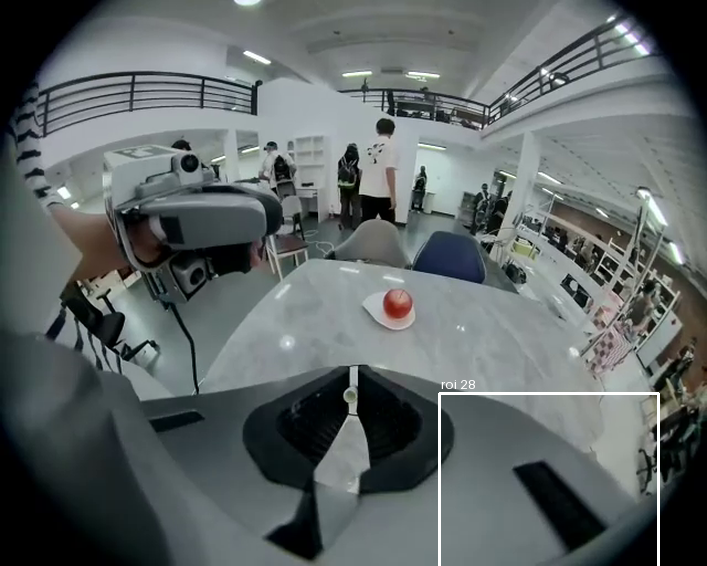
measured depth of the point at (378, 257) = 107 cm
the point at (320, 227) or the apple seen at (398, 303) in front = the apple seen at (398, 303)
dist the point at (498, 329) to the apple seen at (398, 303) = 36 cm
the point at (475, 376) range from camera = 31 cm
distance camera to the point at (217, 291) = 169 cm
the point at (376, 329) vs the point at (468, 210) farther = the point at (468, 210)
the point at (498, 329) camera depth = 42 cm
